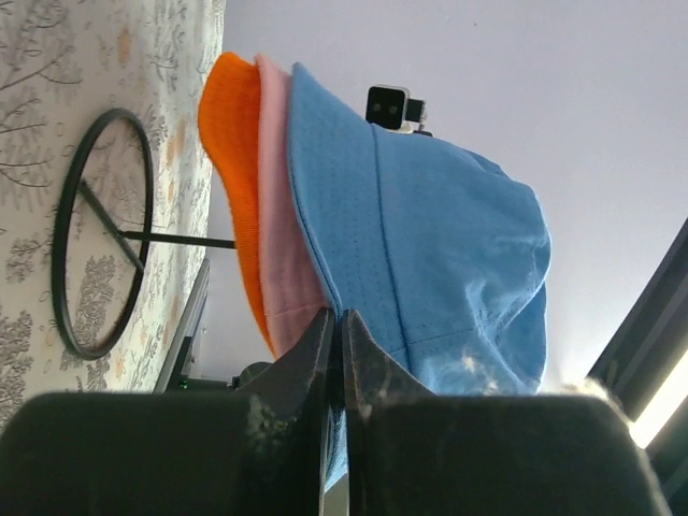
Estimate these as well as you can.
Query: From the camera's view, which side of the orange hat at pixel (230, 101) should I push, right or left, to slide it toward the blue hat at pixel (428, 242)?
Result: left
Query: Swinging the camera to the left, is the orange hat at pixel (230, 101) lost from view later or earlier than the middle of the current shot?
Result: later
Query: Which way would a fan aimed from the pink hat at pixel (292, 292) at the blue hat at pixel (428, 242) push the air, left or right as seen by the camera?
Result: right
Query: If the photo is trimmed a little at a time from the bottom, which of the pink hat at pixel (292, 292) or the orange hat at pixel (230, 101) gets cut off first?
Result: the pink hat
